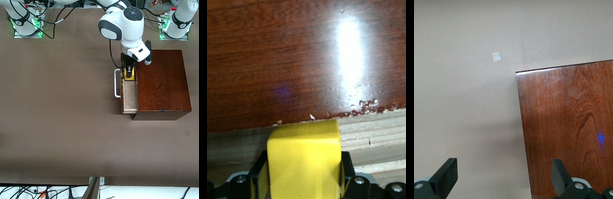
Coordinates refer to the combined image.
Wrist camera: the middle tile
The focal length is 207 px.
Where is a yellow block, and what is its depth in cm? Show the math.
Location: (304, 162)
Opposite edges: (268, 165), (340, 160)
Size in the image = √((340 − 268)² + (165 − 160)²) = 72 px
Real size ≈ 4.9 cm
Depth = focal length × real size ÷ size in the image = 207 × 4.9 ÷ 72 = 14.1 cm
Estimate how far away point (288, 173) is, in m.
0.14
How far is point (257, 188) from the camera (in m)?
0.12
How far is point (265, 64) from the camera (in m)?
0.13
